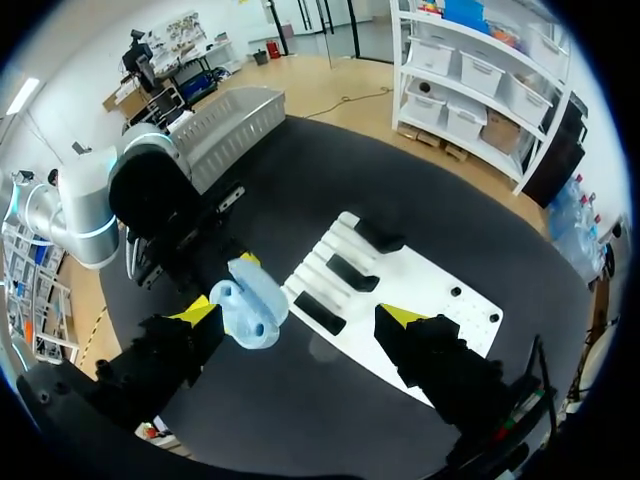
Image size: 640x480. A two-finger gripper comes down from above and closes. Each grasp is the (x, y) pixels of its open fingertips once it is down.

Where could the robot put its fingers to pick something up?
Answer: [[341, 291], [360, 264]]

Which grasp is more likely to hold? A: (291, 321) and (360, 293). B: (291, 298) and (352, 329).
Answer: B

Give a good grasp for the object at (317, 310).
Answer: [[309, 328], [331, 300]]

